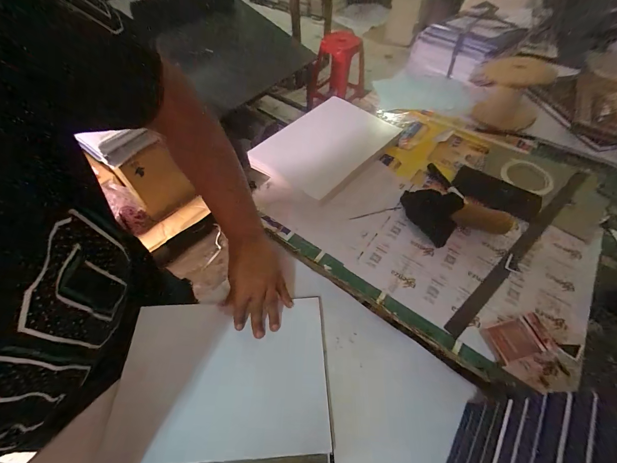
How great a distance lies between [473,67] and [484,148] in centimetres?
31.2

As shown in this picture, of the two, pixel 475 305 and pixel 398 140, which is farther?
pixel 398 140

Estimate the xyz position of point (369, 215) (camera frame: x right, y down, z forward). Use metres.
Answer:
(0.118, -0.032, 0.534)

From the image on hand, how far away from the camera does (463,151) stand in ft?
2.091

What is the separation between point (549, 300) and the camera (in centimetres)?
42.7

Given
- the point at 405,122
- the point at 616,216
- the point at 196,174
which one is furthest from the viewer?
the point at 405,122

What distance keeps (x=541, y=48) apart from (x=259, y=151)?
1.114m

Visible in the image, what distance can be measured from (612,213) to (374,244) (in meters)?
0.475

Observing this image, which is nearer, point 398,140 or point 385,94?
point 398,140

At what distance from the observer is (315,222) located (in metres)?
0.529

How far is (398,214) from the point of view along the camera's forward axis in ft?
1.747

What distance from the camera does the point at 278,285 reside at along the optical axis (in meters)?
0.447

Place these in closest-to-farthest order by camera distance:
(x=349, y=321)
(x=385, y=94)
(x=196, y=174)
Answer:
(x=196, y=174) < (x=349, y=321) < (x=385, y=94)

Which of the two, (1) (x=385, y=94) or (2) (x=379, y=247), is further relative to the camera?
(1) (x=385, y=94)

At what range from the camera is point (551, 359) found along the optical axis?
381 millimetres

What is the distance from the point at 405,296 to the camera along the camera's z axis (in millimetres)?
436

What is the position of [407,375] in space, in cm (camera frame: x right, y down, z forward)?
(14.6, 21.3, 40.2)

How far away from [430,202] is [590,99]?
537 mm

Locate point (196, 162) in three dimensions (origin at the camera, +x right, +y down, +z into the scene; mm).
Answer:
(-159, -98, 387)

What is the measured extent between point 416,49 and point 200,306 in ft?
3.096

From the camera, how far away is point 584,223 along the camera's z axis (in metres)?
0.516

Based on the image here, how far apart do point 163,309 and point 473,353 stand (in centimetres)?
48.6

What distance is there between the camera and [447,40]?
0.819 meters
